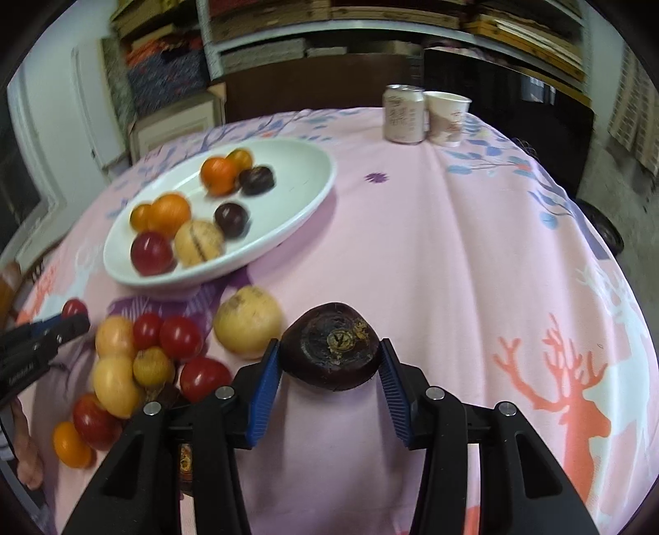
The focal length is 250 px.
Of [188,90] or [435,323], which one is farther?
[188,90]

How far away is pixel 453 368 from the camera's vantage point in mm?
120

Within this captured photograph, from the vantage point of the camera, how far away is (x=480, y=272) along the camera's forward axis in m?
0.162

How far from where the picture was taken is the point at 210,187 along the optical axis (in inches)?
9.29

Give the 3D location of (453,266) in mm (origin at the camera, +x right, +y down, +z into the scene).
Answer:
(89, -11, 170)

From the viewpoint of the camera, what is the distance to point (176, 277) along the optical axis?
5.41 inches

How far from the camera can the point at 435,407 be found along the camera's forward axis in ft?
0.222

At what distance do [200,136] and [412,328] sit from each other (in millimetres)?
601

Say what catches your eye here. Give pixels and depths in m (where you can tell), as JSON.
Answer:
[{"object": "paper cup", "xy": [447, 117], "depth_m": 0.289}, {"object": "dark purple fruit", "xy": [332, 348], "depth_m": 0.107}, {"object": "white oval plate", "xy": [288, 214]}, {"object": "drink can", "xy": [404, 113], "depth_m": 0.294}]

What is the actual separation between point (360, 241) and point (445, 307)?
0.278ft

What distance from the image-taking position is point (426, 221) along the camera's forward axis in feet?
0.681

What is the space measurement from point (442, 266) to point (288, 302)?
11.2 centimetres

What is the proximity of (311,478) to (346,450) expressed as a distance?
0.075 feet

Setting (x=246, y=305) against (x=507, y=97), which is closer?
(x=246, y=305)

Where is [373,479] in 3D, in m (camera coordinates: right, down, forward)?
(0.020, 0.095, 0.093)

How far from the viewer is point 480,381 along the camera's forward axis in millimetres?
113

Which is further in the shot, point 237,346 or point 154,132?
point 154,132

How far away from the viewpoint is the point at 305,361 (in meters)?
0.102
